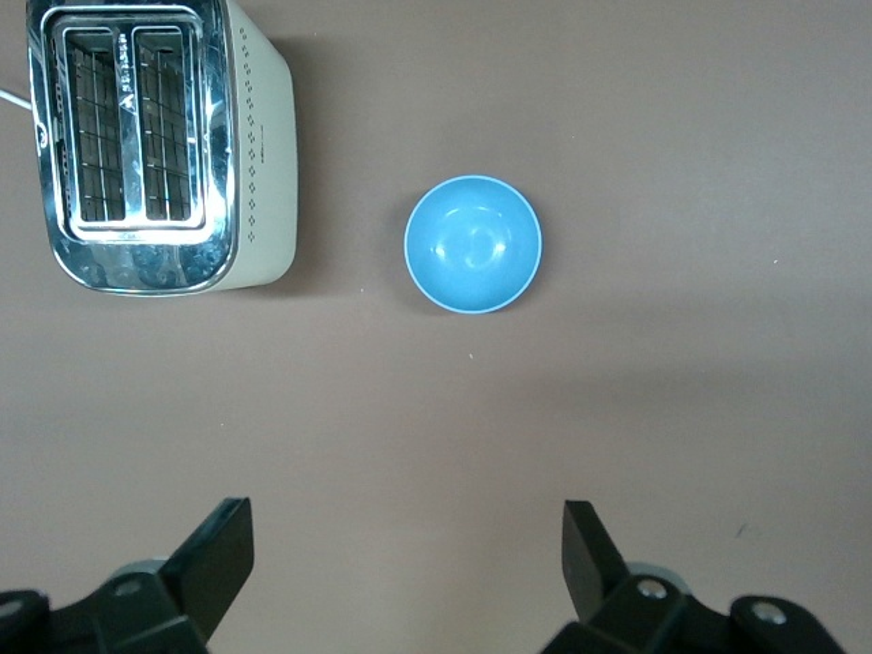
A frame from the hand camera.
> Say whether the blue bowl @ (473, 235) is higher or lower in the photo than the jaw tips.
higher
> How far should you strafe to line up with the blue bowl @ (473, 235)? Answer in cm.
right by 4.4 centimetres
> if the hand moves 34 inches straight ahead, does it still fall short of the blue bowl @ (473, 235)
no
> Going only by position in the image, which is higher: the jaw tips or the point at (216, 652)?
the jaw tips
